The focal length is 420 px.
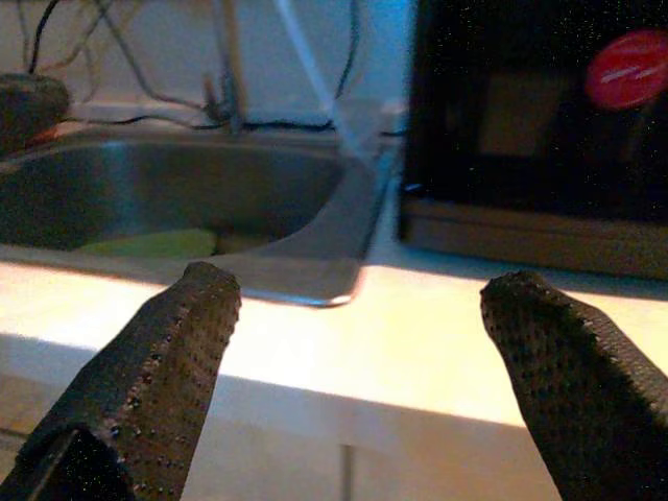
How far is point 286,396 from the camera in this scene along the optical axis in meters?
0.201

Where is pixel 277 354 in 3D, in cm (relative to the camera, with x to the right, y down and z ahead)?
(-2.9, 5.6, 21.6)

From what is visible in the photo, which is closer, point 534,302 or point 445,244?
point 534,302

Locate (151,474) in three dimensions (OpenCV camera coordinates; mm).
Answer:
(-27, 34, 62)

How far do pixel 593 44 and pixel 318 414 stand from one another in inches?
11.34

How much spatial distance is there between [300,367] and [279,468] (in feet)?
0.243

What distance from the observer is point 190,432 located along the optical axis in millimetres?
74

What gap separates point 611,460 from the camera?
0.064 meters

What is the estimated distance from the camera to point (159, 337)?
68 millimetres

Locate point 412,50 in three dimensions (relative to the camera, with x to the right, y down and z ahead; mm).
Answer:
(49, -122, 265)

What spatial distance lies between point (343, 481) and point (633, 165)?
0.947ft

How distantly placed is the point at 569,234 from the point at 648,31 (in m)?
0.135

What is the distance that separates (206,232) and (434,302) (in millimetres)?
485

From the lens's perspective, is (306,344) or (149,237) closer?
(306,344)

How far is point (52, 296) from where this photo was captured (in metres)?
0.263

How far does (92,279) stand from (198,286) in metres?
0.235

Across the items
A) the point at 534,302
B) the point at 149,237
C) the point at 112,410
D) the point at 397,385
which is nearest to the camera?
the point at 112,410

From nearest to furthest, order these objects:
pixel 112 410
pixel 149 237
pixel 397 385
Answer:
pixel 112 410, pixel 397 385, pixel 149 237

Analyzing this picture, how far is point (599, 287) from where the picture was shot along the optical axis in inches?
10.46

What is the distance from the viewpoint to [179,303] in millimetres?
78

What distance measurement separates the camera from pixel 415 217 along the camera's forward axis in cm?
28.9

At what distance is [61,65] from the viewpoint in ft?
2.334

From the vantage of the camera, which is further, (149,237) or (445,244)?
(149,237)
